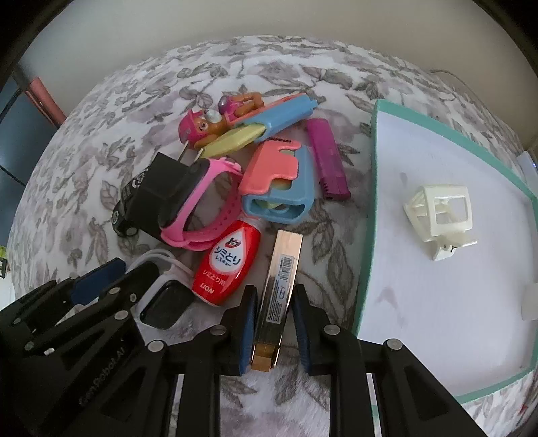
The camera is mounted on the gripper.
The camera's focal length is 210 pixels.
Q: Using a camera-centered coordinate system with x right, y down, z forward, where is the purple lighter, in cm?
A: 4.2, -6.0, 14.5
Q: Determine the 3D coordinates of the red bottle in the camera frame, defined as x right, y down, z forward, and express them in cm.
A: -2.7, 1.5, 11.7
